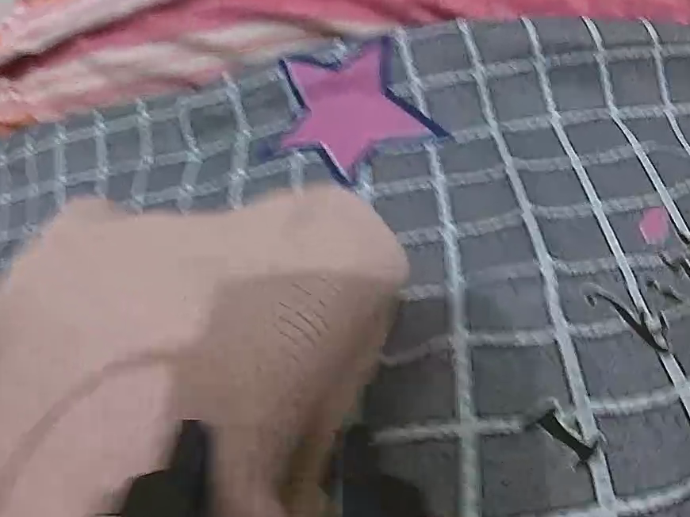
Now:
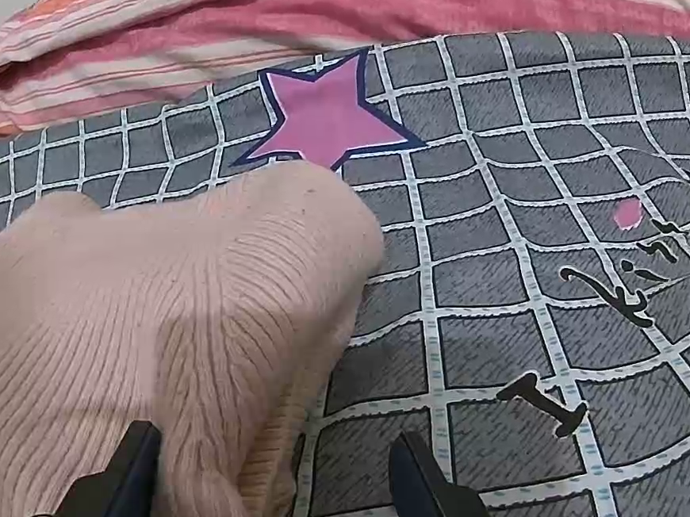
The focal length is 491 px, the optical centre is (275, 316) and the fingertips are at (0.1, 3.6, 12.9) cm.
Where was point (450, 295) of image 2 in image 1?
[478, 315]
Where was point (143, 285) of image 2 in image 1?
[180, 297]
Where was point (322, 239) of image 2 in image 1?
[351, 266]
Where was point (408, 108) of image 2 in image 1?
[434, 98]
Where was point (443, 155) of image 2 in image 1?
[470, 152]
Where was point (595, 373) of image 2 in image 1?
[612, 405]
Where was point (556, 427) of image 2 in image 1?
[573, 459]
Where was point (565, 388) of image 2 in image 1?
[584, 421]
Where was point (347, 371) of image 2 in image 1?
[380, 393]
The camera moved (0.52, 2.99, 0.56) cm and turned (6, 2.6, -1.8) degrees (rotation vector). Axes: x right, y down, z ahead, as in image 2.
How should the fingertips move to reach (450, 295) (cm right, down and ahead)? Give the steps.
In image 1: (478, 315)
Lens distortion: small
Corrected for the turn = (478, 315) rotated by (-6, -2.6, 1.8) degrees = (453, 372)
Shift in y = 372 - 295 = 77 px
Pixels from centre = 372 - 316 = 56 px
Depth = (focal length × move down - pixels from centre × move ahead) / shift = (491 × 2.99 - 56 × 0.56) / 77 = (1468.09 - 31.36) / 77 = 1436.73 / 77 = 18.7 cm
Right of the camera ≈ 7.0 cm
Down from the camera ≈ -0.8 cm
Offset = (right, down, depth) - fingertips = (7.0, -0.8, 18.7) - (0.1, 3.6, 12.9) = (6.9, -4.4, 5.8) cm
Between the fingers? no
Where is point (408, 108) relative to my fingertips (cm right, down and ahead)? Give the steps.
In image 1: (434, 98)
Lens distortion: large, but it has little effect on this depth
Corrected for the turn = (434, 98) rotated by (-6, -2.6, 1.8) degrees = (410, 164)
Shift in y = 164 - 108 = 56 px
Pixels from centre = 164 - 316 = -152 px
Depth = (focal length × move down - pixels from centre × move ahead) / shift = (491 × 2.99 - (-152) × 0.56) / 56 = (1468.09 - (-85.12)) / 56 = 1553.21 / 56 = 27.7 cm
Right of the camera ≈ 8.2 cm
Down from the camera ≈ -12.9 cm
Offset = (right, down, depth) - fingertips = (8.2, -12.9, 27.7) - (0.1, 3.6, 12.9) = (8.1, -16.5, 14.8) cm
Between the fingers? no
